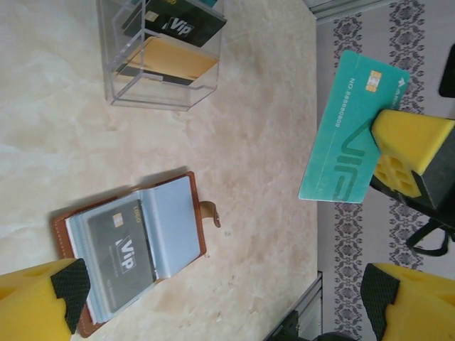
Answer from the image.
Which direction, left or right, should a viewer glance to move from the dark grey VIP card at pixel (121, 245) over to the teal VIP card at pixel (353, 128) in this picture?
Right.
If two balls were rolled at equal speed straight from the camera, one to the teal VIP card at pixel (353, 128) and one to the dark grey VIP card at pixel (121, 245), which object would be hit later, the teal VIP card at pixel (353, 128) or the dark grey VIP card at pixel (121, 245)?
The dark grey VIP card.
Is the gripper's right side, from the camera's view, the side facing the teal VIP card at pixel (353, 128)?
Yes.
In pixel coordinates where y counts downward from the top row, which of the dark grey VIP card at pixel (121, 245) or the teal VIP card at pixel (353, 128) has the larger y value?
The dark grey VIP card.
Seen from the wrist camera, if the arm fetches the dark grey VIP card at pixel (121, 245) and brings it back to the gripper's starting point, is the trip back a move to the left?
No.
